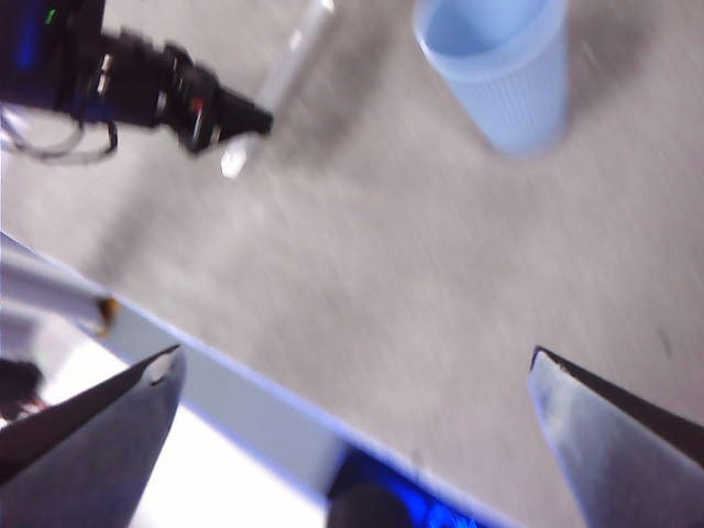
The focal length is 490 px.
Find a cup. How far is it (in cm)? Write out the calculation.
Position in the image: (502, 69)
Opposite edges: (442, 77), (568, 77)
Size in the image = 568 - 442 = 126 px
Real size: about 7.3 cm
Depth = focal length * real size / size in the image = 490 * 7.3 / 126 = 28.4 cm
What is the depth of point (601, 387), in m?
0.106
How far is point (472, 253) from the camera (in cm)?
34.9
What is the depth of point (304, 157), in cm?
46.0
